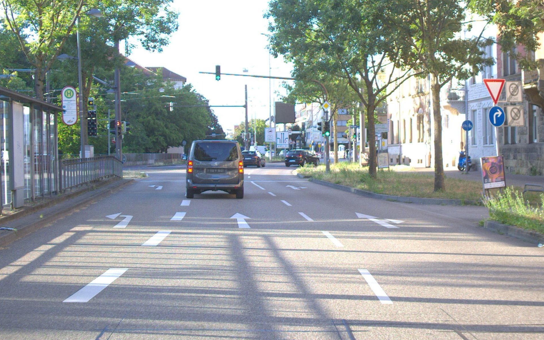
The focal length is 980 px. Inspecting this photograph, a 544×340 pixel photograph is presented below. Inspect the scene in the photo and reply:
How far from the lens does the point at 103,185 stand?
35.0 meters

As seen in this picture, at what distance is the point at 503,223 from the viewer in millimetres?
19601

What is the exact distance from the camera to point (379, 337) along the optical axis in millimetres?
8312

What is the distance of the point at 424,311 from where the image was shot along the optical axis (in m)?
9.61

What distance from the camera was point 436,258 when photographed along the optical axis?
1438cm

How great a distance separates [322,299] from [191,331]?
2.29 metres

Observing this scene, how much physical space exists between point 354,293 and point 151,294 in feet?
7.33

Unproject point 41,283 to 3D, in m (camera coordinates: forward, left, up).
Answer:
(11.38, 2.68, -1.32)

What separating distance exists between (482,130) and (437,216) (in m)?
34.9

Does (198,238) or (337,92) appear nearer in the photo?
(198,238)

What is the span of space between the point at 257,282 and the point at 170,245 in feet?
15.5

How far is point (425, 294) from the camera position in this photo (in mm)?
10816

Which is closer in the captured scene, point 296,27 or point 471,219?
point 471,219

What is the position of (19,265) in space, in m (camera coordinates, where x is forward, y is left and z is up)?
(13.23, 3.42, -1.28)

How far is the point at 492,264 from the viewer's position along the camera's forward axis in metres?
13.6

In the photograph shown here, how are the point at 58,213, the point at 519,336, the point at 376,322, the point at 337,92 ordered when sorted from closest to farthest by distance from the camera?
the point at 519,336, the point at 376,322, the point at 58,213, the point at 337,92

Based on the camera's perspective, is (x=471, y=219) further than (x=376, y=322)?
Yes

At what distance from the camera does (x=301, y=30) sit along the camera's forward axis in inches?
1528

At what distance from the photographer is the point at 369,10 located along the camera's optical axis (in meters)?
27.8

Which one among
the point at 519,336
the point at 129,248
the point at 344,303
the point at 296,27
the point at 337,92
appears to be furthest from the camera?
the point at 337,92

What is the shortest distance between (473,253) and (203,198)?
17.4m

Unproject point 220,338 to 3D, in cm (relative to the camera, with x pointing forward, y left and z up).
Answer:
(807, 42, -138)

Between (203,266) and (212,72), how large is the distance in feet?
133
